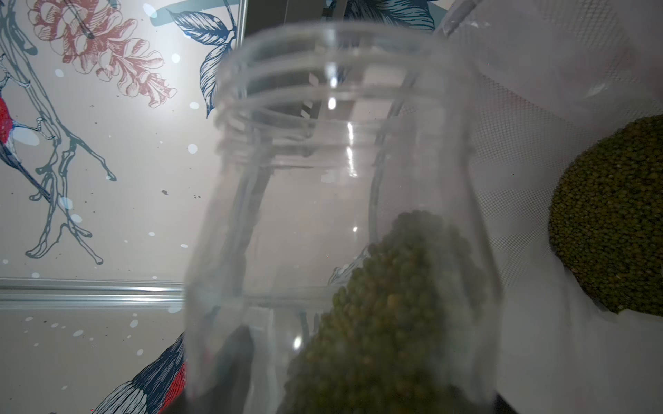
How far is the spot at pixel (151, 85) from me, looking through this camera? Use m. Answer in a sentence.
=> The spot at pixel (151, 85) is at a depth of 0.358 meters.
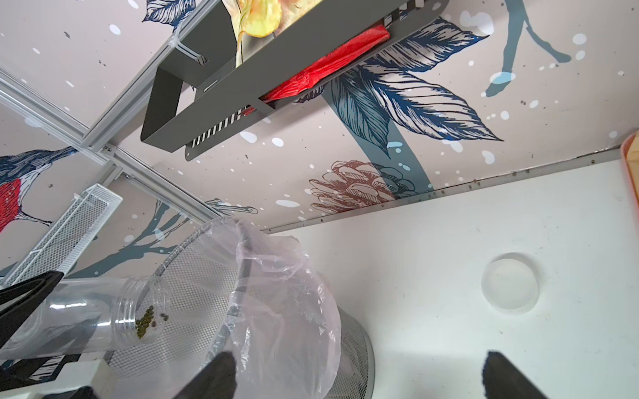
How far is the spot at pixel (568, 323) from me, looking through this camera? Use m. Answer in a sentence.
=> The spot at pixel (568, 323) is at a depth of 0.303 meters.
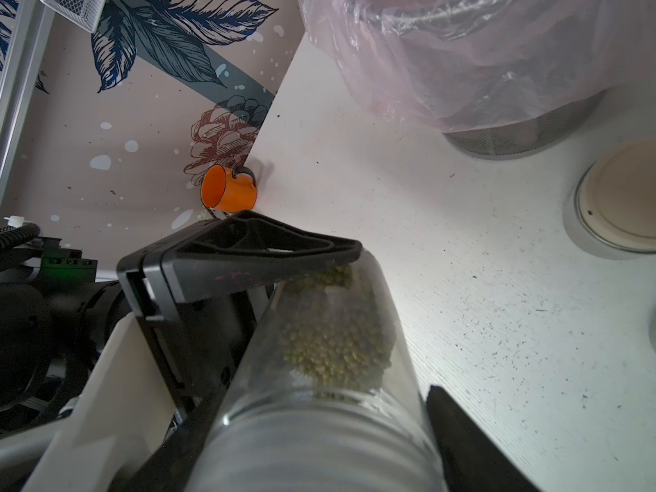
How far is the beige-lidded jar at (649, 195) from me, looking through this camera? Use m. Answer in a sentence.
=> The beige-lidded jar at (649, 195) is at a depth of 0.203 meters.
